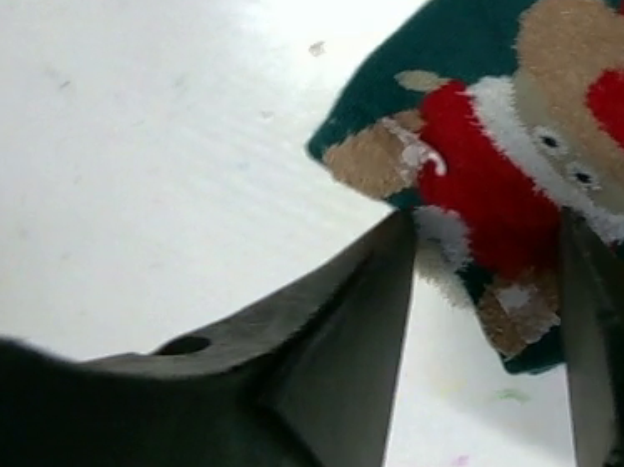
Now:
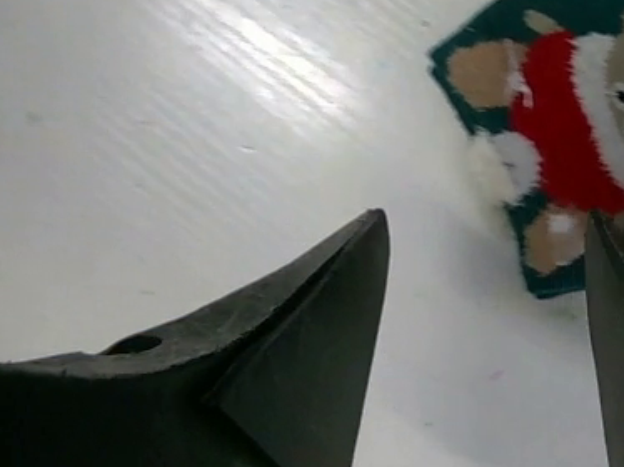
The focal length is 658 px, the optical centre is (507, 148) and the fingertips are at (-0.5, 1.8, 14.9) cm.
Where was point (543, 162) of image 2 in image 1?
[474, 233]
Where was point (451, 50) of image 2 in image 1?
[322, 149]
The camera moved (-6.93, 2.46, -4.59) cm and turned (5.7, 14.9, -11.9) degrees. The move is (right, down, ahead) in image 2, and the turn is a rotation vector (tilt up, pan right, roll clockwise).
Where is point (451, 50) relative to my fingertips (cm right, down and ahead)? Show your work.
Match in image 1: (322, 149)
Lens distortion: small
With the camera's turn undone = (322, 149) rotated by (-5.7, -14.9, 11.9) degrees = (116, 156)
Parallax in x = 116 − 451 = -335 px
Pixels from centre = 116 − 507 = -391 px
Depth = (focal length × move right − pixels from centre × move ahead) ÷ parallax = (658 × (-6.93) − (-391) × (-4.59)) ÷ (-335) = (-4559.94 − 1794.69) ÷ (-335) = -6354.63 ÷ (-335) = 19.0 cm
Right of the camera = (x − centre x) × depth ÷ focal length = (451 − 507) × 19.0 ÷ 658 = -1.6 cm
Down from the camera = (y − centre y) × depth ÷ focal length = (50 − 148) × 19.0 ÷ 658 = -2.8 cm
Offset = (right, down, depth) − fingertips = (-1.6, -2.8, 19.0) − (-0.5, 1.8, 14.9) = (-1.1, -4.6, 4.1) cm
Between the fingers? no
